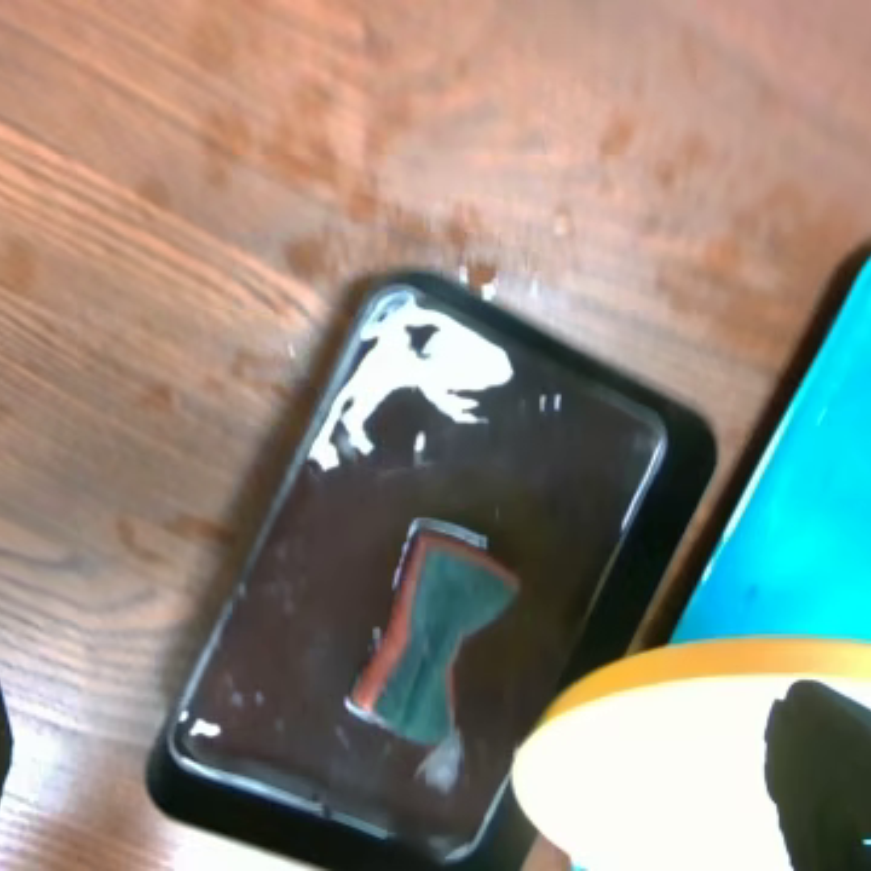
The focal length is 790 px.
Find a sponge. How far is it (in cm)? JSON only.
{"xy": [436, 635], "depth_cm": 39.6}
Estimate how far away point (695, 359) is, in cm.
41.2
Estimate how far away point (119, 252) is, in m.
0.359
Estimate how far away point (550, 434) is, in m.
0.397
